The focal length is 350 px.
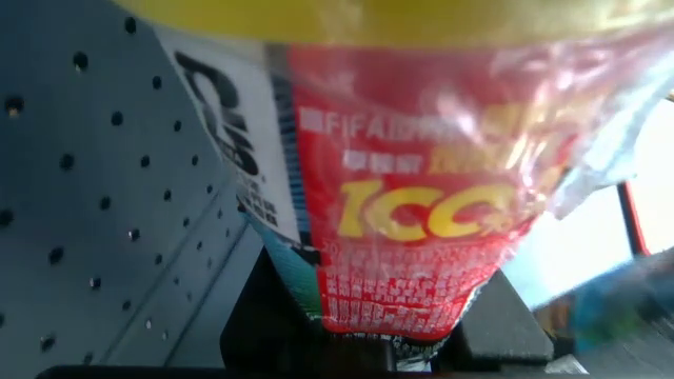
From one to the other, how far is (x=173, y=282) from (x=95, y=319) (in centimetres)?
5.0

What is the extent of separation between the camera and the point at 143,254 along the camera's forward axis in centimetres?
16.4

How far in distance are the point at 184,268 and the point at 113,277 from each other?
0.054 m

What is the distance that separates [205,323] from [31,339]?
11.1cm

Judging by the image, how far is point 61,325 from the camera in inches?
5.12

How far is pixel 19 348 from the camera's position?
11.6cm

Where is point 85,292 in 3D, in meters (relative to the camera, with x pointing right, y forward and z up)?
(-0.101, 0.137, -0.041)

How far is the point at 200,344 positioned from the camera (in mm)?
214

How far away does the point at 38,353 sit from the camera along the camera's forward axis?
123mm

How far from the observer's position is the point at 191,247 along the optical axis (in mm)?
202

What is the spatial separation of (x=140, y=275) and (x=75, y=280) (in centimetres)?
3.4

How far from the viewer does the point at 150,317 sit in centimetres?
18.0

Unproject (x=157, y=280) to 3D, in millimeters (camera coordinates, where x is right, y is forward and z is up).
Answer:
(-94, 179, -47)

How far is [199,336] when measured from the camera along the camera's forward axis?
216 mm

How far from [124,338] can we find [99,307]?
0.030 m

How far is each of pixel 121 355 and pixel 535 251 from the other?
28.7 cm

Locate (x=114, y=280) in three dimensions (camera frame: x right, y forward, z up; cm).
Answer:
(-9.8, 15.0, -3.9)

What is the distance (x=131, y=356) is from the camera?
173 mm
